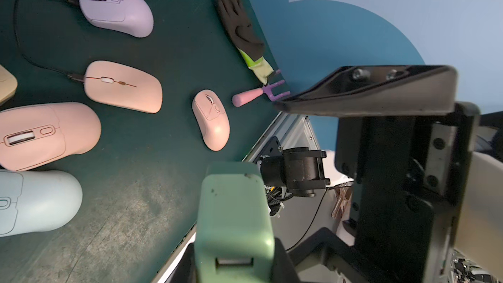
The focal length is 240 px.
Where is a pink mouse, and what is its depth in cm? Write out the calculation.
Position in the image: (34, 133)
Endpoints: (37, 105), (51, 161)
Span in the image = sqrt((51 - 37)^2 + (161 - 105)^2) = 58 px
Real span ≈ 5.6 cm
Distance from the camera = focal length * real span / span in the image = 240 * 5.6 / 58 = 23.2 cm
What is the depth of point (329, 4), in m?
0.604
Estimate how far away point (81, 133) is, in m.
0.268
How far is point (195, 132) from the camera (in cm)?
43.0
